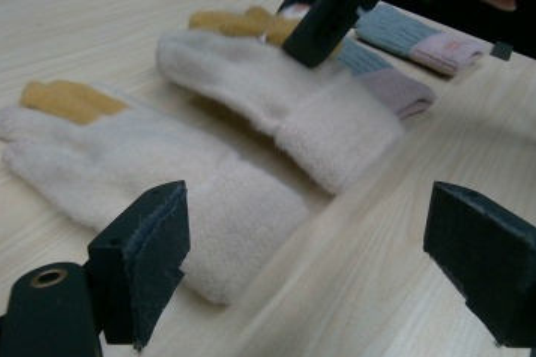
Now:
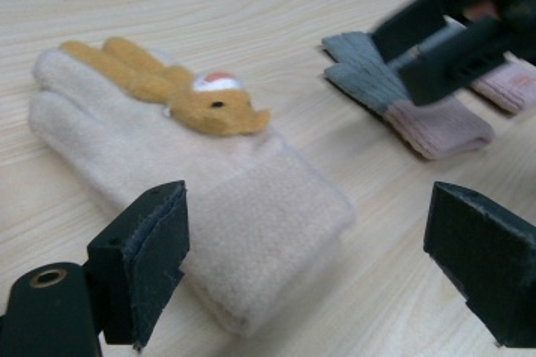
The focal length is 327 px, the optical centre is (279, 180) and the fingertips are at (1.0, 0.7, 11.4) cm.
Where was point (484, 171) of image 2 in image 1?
[432, 129]
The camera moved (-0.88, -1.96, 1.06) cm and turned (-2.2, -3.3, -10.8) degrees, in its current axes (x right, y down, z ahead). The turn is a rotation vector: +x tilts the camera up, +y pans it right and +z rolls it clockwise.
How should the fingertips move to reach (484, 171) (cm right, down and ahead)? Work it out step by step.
In image 1: (432, 129)
Lens distortion: small
With the camera's turn undone = (432, 129) rotated by (2.2, 3.3, 10.8) degrees = (465, 147)
Shift in y = 147 − 171 = -24 px
Pixels from centre = 147 − 180 = -33 px
Depth = (focal length × move down − pixels from centre × move ahead) ÷ shift = (327 × (-1.96) − (-33) × 1.06) ÷ (-24) = (-640.92 − (-34.98)) ÷ (-24) = -605.94 ÷ (-24) = 25.2 cm
Right of the camera = (x − centre x) × depth ÷ focal length = (484 − 279) × 25.2 ÷ 327 = 15.8 cm
Down from the camera = (y − centre y) × depth ÷ focal length = (171 − 180) × 25.2 ÷ 327 = -0.7 cm
Offset = (right, down, depth) − fingertips = (15.8, -0.7, 25.2) − (1.0, 0.7, 11.4) = (14.8, -1.4, 13.8) cm
Between the fingers? no
